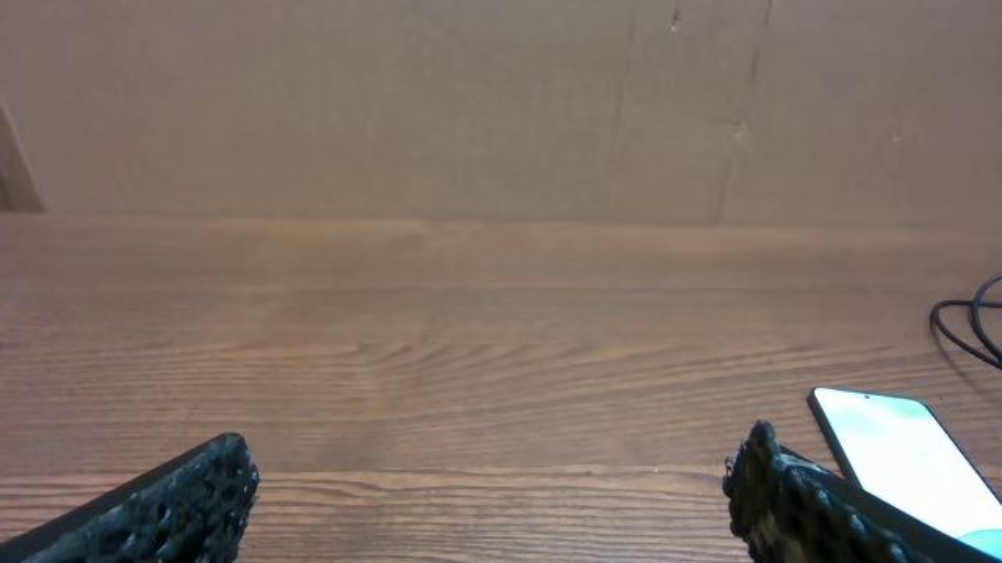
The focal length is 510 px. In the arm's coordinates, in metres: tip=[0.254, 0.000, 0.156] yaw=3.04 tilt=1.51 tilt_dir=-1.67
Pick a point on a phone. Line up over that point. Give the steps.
Phone: pixel (899, 455)
Going straight down, the gripper lands: below the picture
Offset right in the picture ≈ 0.253 m
Offset up in the picture ≈ 0.152 m
Picture right, in the arm's axes = (cos(yaw), sin(yaw)) = (cos(3.04), sin(3.04)) = (-0.995, 0.101)
Picture up, in the arm's axes = (-sin(yaw), cos(yaw)) = (-0.101, -0.995)
Move = offset right * picture right + offset up * picture up = 0.253 * (-0.995, 0.101) + 0.152 * (-0.101, -0.995) = (-0.267, -0.126) m
Goal = tip + move = (0.254, 0.000) + (-0.267, -0.126) = (-0.013, -0.126) m
Distance to move = sqrt((-0.267)^2 + (-0.126)^2) = 0.295 m
Lined up already (within 0.02 m)? 0.295 >= 0.02, so no
